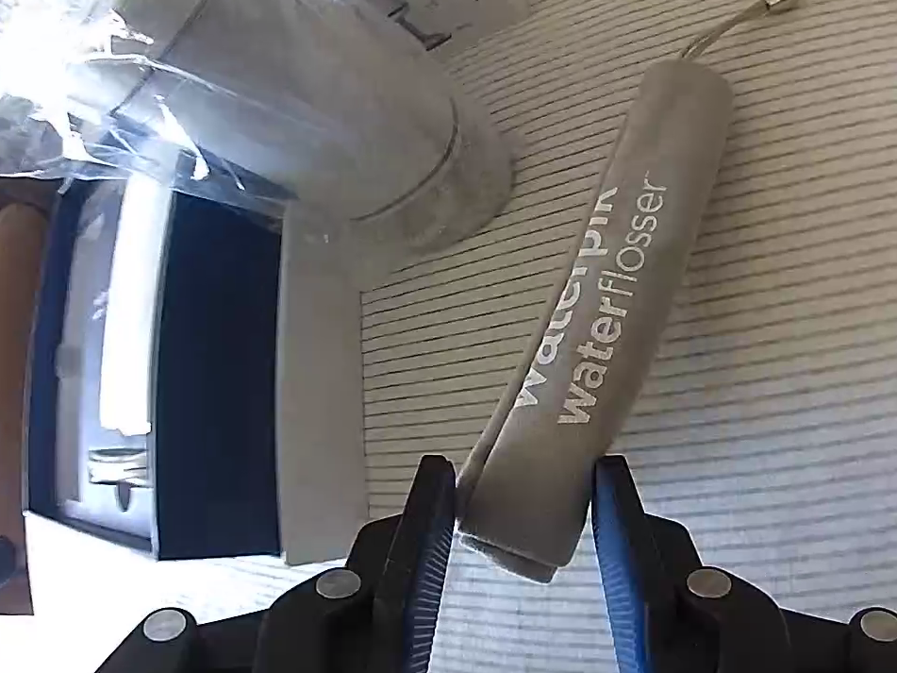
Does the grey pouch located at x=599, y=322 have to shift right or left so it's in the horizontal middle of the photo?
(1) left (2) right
1
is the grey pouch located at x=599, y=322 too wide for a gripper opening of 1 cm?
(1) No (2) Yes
2
